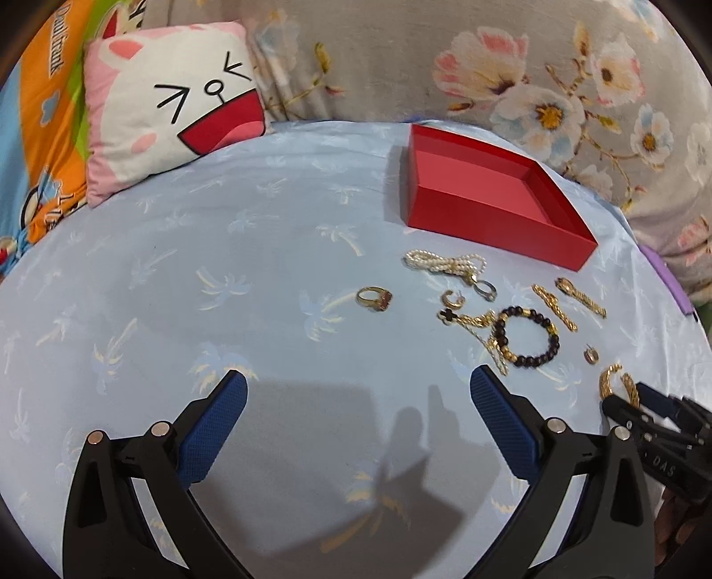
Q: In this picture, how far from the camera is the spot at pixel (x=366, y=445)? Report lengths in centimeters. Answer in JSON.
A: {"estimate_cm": 12.0}
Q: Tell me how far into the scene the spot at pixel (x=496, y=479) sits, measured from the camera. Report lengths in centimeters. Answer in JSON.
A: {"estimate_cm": 10.6}
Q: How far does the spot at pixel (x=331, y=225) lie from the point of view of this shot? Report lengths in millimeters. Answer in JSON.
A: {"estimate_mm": 255}
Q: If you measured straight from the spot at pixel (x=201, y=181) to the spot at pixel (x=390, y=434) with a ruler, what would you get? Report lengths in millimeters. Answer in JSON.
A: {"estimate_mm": 362}
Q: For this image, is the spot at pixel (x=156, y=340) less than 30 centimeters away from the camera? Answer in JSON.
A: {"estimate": true}
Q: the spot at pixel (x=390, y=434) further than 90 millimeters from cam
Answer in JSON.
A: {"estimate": true}
